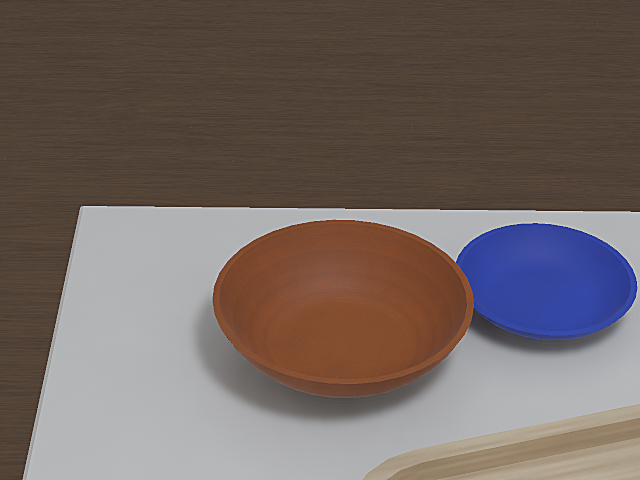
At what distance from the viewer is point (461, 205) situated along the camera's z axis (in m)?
1.852

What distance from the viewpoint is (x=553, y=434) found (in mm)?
614

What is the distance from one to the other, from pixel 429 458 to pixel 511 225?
16.2 centimetres

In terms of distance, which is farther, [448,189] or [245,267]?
[448,189]

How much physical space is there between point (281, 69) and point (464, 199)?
38.6 centimetres

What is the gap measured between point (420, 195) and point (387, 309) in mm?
1183

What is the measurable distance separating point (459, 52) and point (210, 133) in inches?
15.98

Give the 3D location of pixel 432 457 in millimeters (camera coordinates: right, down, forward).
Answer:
(45, 86, 603)

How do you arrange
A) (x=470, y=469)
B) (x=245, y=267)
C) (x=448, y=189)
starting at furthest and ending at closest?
(x=448, y=189) → (x=245, y=267) → (x=470, y=469)

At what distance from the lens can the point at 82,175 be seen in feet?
6.204

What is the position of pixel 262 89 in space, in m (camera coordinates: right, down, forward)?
(-0.078, -0.205, 2.064)

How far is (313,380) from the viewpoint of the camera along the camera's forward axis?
0.613 metres

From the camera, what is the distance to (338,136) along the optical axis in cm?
197.2

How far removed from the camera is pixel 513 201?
186.0 cm

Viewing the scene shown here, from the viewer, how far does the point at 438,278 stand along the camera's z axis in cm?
68.1

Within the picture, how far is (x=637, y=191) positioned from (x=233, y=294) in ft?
4.231

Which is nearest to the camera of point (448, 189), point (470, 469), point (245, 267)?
point (470, 469)

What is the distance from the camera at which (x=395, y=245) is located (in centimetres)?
69.6

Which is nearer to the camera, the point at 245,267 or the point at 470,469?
the point at 470,469

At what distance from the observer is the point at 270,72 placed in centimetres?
210.0

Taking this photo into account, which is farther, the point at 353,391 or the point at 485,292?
the point at 485,292

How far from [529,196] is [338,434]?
1.269 meters

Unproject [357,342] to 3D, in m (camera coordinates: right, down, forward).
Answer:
(0.017, 0.046, 0.674)
